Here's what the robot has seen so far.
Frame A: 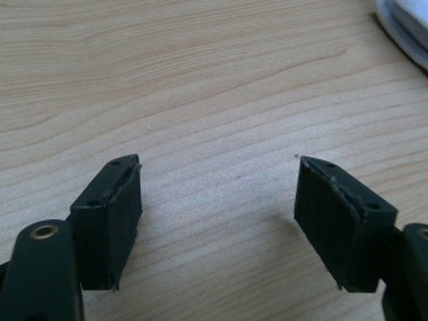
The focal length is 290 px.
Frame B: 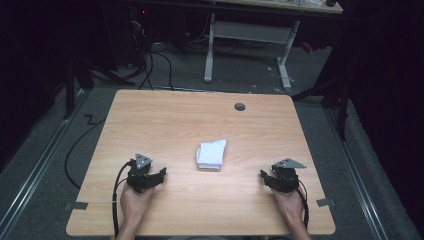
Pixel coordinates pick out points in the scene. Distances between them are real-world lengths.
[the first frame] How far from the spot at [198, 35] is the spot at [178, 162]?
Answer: That's roughly 8.4 cm.
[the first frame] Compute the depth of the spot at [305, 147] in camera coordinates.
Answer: I'd say 13.1 cm.
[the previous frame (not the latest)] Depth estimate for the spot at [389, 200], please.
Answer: About 12.3 cm.
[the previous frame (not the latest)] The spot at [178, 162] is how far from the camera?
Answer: Approximately 11.9 cm.
